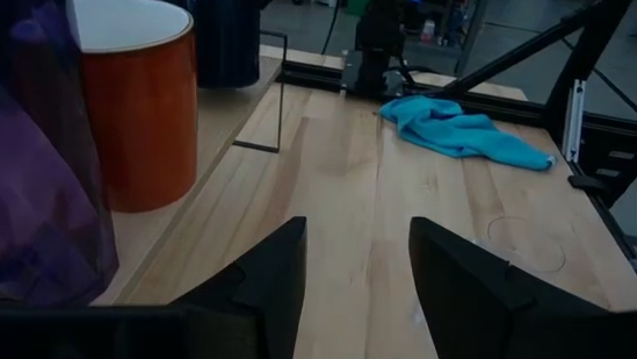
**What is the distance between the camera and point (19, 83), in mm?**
119

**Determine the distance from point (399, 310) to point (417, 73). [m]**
0.644

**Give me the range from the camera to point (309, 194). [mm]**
521

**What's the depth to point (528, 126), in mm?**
759

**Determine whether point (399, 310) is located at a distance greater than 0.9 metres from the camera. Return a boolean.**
false

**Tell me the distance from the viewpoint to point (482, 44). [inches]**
144.0

